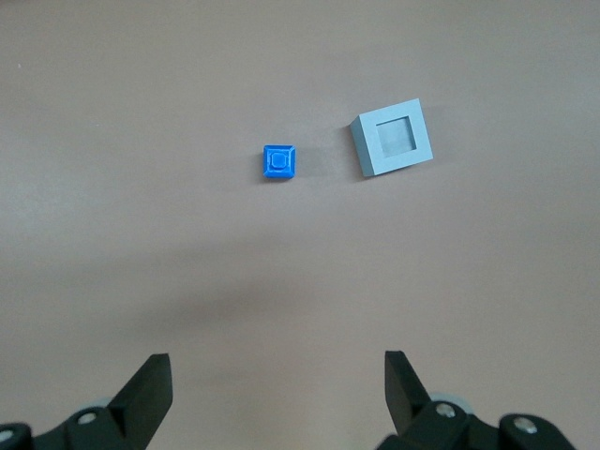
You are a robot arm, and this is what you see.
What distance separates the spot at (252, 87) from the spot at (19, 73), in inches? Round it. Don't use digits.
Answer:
fifteen inches
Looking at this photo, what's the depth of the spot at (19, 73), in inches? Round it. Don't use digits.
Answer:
twenty-three inches
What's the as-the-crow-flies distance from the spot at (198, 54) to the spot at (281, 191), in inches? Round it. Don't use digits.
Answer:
ten inches
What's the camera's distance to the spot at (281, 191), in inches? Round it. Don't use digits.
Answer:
twenty-four inches
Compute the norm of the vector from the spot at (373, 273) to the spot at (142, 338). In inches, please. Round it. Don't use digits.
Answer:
sixteen inches
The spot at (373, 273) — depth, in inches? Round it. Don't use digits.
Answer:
twenty-four inches
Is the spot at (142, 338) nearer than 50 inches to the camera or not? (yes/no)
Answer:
yes
